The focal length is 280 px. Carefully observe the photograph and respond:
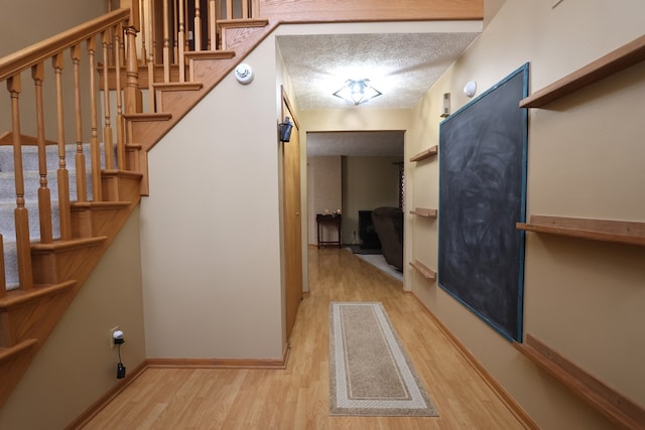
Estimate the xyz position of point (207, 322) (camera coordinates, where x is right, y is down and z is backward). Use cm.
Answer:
(-79, 74, -194)

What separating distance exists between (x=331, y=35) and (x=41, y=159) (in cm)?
174

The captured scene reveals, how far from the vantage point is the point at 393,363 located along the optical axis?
79.6 inches

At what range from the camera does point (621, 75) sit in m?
0.95

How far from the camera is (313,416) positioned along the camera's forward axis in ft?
5.00

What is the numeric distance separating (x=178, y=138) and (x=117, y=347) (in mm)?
1342

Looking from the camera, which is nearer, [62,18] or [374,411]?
[374,411]

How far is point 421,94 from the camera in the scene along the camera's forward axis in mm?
2938

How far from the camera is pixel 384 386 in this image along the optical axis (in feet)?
5.81

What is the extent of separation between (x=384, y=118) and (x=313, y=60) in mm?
1444

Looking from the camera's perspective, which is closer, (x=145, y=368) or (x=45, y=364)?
(x=45, y=364)

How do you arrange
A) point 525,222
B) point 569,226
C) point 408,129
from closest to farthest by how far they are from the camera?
1. point 569,226
2. point 525,222
3. point 408,129

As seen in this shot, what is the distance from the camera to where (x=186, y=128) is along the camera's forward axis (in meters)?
1.88

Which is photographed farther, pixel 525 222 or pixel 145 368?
pixel 145 368

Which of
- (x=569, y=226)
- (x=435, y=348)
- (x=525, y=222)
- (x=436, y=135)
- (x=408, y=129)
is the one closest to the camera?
(x=569, y=226)

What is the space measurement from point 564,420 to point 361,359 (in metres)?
1.16

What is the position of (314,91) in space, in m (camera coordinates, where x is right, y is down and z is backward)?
(-0.07, -1.23, -2.81)

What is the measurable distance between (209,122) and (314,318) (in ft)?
6.52

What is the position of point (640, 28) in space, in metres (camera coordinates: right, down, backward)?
(1.02, -0.60, -0.91)

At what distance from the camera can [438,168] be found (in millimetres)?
2545

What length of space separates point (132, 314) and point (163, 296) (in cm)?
20

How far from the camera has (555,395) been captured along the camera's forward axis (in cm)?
126

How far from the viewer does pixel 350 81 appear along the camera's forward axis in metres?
2.56
